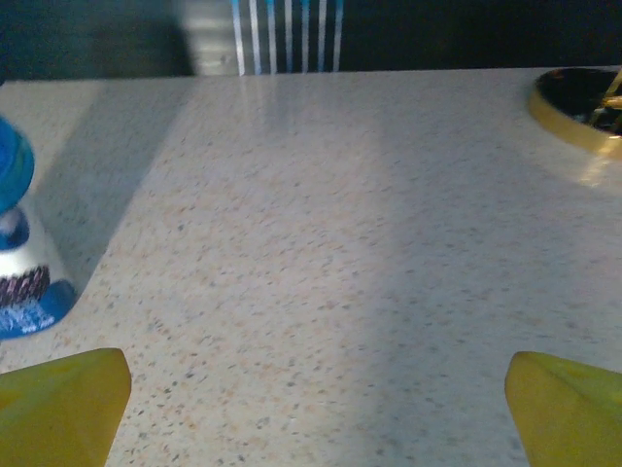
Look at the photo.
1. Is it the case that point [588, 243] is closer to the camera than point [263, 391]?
no
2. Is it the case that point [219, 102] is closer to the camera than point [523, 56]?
yes
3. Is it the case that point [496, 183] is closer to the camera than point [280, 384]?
no
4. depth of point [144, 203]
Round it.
29 cm
